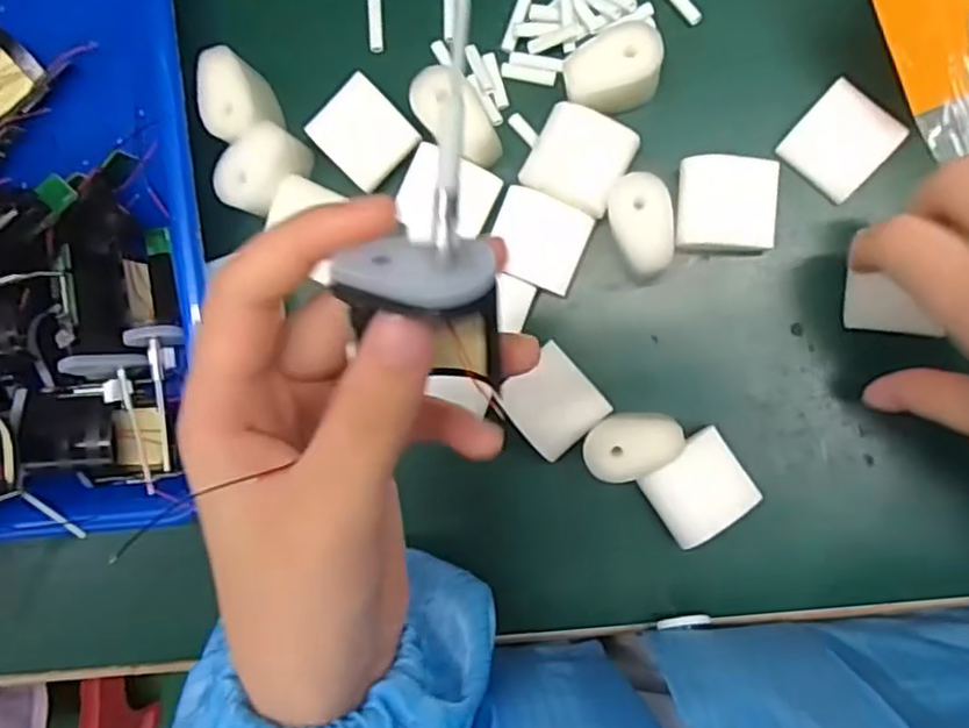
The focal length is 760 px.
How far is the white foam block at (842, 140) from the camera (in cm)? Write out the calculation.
Edge pixels: (875, 102), (808, 180)
Physical size ≈ 3.9 cm
Apparent size = sqrt((875 - 808)^2 + (180 - 102)^2) = 103 px
Distance = focal length * physical size / apparent size = 760 * 3.9 / 103 = 28.8 cm
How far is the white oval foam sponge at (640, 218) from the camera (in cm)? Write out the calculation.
Edge pixels: (633, 172), (651, 277)
Physical size ≈ 4.1 cm
Apparent size = sqrt((651 - 633)^2 + (277 - 172)^2) = 107 px
Distance = focal length * physical size / apparent size = 760 * 4.1 / 107 = 29.1 cm
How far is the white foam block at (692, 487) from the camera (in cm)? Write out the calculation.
Edge pixels: (659, 517), (739, 461)
Physical size ≈ 3.8 cm
Apparent size = sqrt((739 - 659)^2 + (517 - 461)^2) = 98 px
Distance = focal length * physical size / apparent size = 760 * 3.8 / 98 = 29.5 cm
